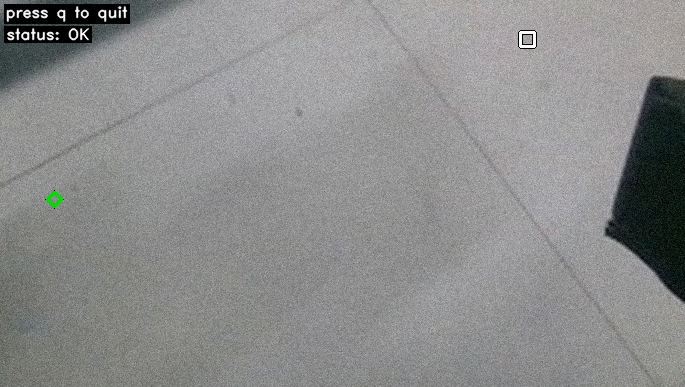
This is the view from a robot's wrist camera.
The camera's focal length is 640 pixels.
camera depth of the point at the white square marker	16.1 cm
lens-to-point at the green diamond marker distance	11.4 cm
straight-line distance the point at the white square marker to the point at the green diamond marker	11.6 cm
